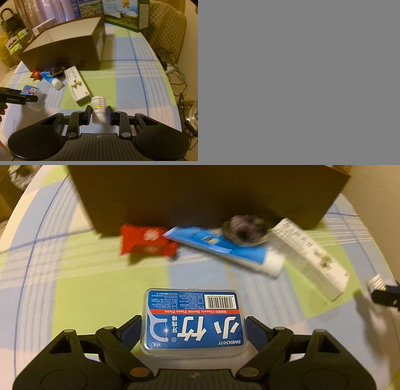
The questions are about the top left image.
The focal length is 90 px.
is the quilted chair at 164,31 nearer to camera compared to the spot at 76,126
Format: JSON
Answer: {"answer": false}
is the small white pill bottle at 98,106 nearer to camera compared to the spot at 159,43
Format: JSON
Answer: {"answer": true}
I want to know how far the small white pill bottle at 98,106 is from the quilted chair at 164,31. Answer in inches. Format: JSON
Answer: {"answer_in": 28.9}
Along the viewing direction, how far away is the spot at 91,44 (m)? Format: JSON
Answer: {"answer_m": 0.215}
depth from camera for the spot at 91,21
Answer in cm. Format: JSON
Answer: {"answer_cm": 35.9}
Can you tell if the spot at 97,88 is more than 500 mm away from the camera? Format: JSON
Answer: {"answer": false}
